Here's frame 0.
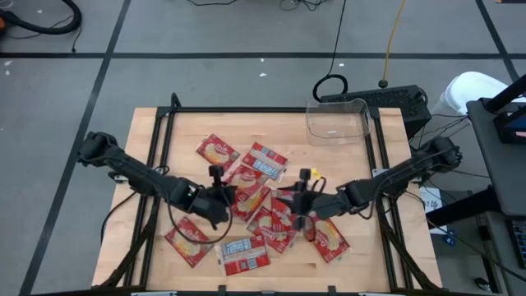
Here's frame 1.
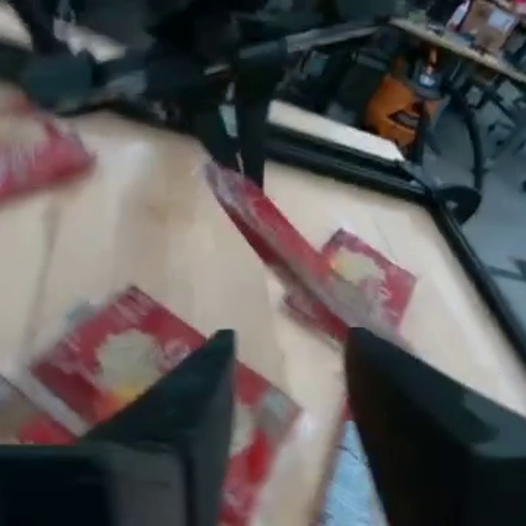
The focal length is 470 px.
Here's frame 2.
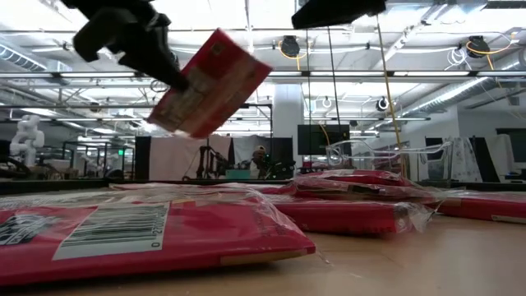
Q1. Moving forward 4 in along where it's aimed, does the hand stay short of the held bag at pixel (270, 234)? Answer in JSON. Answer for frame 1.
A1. {"value": false}

